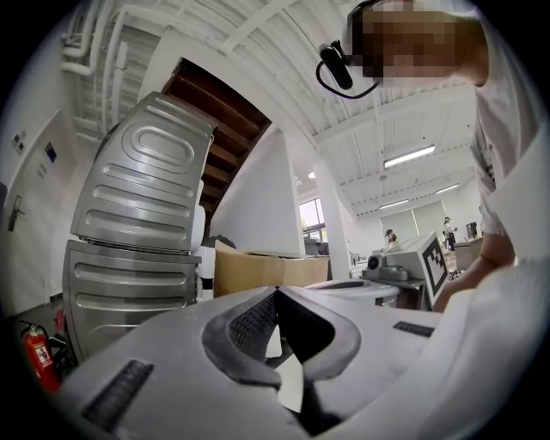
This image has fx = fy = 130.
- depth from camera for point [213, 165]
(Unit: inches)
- 65.4 inches.
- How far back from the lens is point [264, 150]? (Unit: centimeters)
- 169.1 centimeters.
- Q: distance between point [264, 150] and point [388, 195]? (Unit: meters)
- 4.988 meters.
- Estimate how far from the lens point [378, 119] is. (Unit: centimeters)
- 123.3 centimeters.
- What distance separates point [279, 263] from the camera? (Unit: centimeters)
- 49.1 centimeters.
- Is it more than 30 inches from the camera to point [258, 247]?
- Yes.
